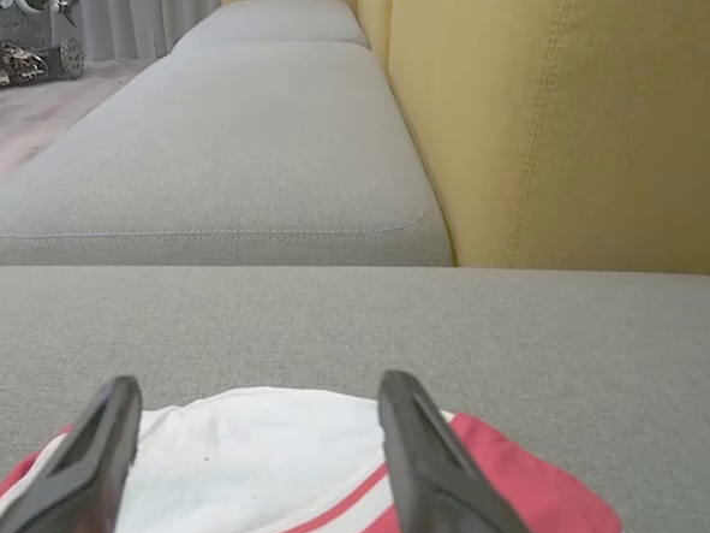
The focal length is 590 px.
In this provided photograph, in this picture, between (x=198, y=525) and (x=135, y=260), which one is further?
(x=135, y=260)

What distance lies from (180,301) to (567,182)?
1.134 ft

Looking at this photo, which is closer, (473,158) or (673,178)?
(673,178)

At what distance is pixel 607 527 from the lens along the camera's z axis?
0.190 metres

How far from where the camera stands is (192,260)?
60.7 centimetres

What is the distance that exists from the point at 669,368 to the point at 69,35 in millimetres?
3537

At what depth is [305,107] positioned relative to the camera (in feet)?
3.007

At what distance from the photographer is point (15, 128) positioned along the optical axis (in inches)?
88.55

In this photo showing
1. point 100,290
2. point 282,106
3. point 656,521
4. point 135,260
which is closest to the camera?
point 656,521

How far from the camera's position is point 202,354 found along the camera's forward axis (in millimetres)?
334

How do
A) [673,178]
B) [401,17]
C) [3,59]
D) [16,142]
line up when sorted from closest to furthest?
1. [673,178]
2. [401,17]
3. [16,142]
4. [3,59]

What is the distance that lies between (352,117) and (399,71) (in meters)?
0.393

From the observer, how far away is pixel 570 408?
31.3 cm

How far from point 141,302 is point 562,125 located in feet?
1.205

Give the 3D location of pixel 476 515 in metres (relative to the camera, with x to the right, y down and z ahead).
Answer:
(0.016, 0.032, 0.077)

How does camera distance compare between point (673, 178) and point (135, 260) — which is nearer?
point (673, 178)

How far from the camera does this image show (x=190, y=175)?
0.677 m

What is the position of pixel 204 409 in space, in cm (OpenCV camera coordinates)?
(-6.1, 5.8, 23.1)

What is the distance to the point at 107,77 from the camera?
310.1cm

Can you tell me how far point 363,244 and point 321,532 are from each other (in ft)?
1.501

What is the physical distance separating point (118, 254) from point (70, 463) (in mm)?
558

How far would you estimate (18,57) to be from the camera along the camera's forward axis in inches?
115.67

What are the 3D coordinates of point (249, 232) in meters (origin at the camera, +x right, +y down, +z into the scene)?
(-0.109, -0.035, 0.611)
